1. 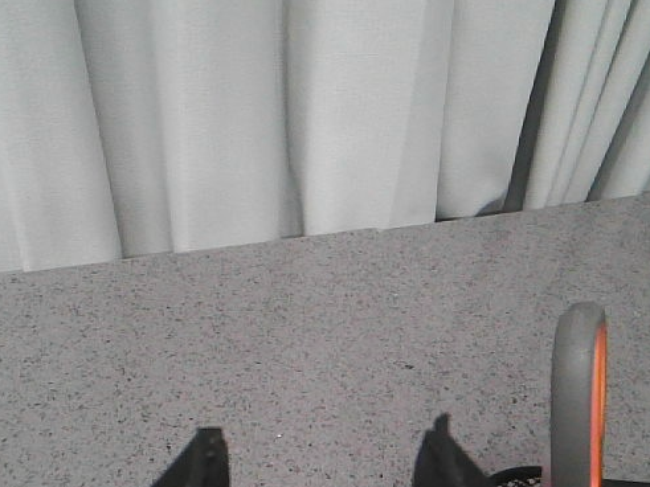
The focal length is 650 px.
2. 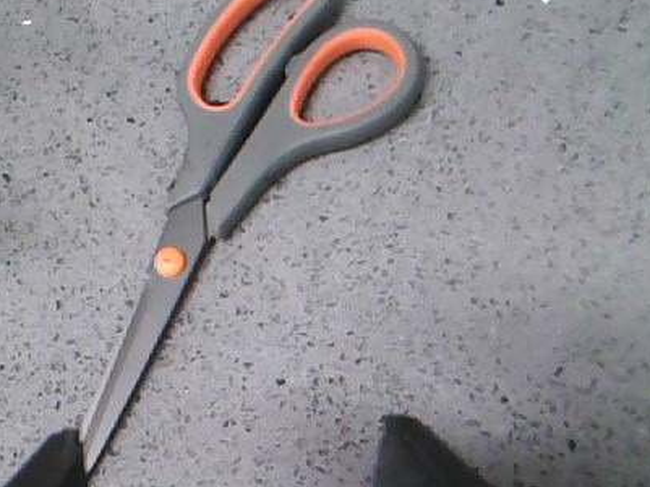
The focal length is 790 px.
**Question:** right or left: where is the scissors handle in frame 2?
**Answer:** Left.

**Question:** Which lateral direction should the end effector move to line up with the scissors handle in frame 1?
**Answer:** Right.

